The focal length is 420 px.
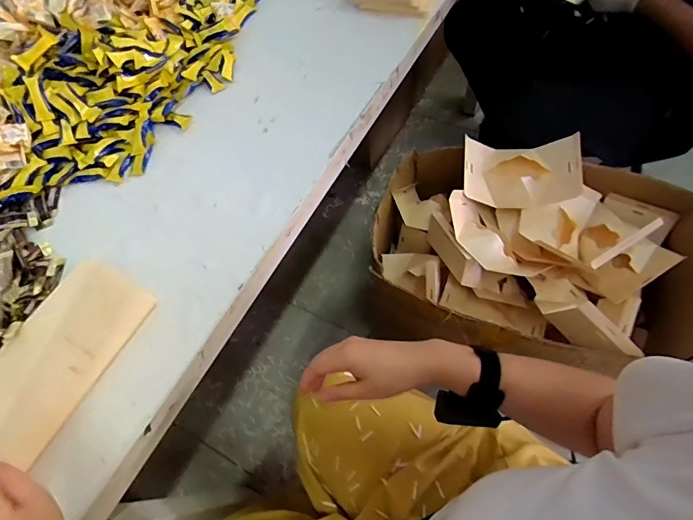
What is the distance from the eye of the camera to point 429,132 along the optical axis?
5.239 feet

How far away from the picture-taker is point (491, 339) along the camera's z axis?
2.331 ft

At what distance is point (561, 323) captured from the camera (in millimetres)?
705

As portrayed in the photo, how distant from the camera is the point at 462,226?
2.434 feet

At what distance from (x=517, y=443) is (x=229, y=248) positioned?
491 millimetres

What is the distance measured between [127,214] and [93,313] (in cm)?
15.8

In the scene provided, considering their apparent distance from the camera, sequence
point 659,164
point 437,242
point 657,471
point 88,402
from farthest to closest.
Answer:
point 659,164, point 437,242, point 88,402, point 657,471

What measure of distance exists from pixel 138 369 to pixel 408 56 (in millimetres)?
624

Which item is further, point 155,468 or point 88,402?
point 155,468

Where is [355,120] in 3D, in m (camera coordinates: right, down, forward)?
(0.013, -0.211, 0.632)

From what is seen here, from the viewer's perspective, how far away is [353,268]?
1.323m

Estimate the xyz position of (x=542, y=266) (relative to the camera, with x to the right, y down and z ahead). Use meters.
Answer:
(0.364, 0.013, 0.774)

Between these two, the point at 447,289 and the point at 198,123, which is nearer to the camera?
the point at 198,123

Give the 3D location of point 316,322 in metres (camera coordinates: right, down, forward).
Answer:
(-0.090, 0.185, 1.236)

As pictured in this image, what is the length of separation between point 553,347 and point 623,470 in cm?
44.3

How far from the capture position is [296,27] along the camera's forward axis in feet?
2.509

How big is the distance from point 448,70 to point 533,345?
1.279 meters

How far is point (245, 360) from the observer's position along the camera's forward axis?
121.5 centimetres

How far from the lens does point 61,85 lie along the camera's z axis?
2.102 ft

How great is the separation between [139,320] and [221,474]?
74.4 cm

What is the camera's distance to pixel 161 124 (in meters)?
0.668

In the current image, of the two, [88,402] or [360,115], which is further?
[360,115]

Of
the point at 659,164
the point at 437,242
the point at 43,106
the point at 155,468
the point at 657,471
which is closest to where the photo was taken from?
the point at 657,471
